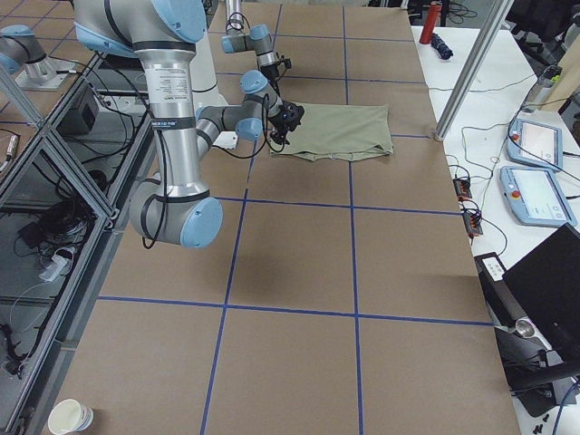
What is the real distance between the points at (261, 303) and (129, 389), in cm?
41.3
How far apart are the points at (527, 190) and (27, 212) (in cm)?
269.9
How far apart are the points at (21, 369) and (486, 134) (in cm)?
246.9
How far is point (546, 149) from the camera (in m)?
1.515
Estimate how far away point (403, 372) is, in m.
0.914
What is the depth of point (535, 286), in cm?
91.0
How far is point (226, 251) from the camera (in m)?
1.127
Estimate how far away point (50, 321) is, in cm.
170.0
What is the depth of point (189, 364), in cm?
92.4
